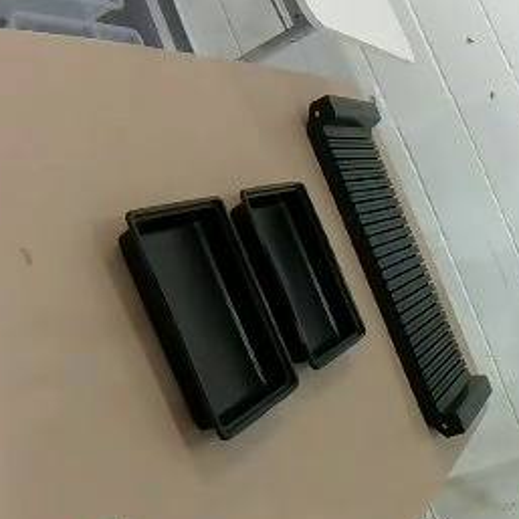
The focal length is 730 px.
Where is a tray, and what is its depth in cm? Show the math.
Location: (182, 253)
Edges: (164, 207), (253, 421)
Size in pixels = √((253 − 164)² + (421 − 207)²) = 232 px
Physical size ≈ 19.0 cm
Depth = focal length × physical size ÷ size in pixels = 730 × 19.0 ÷ 232 = 59.8 cm
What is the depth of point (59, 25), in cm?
178.9
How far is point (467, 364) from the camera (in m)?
1.160
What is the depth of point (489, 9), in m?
2.059
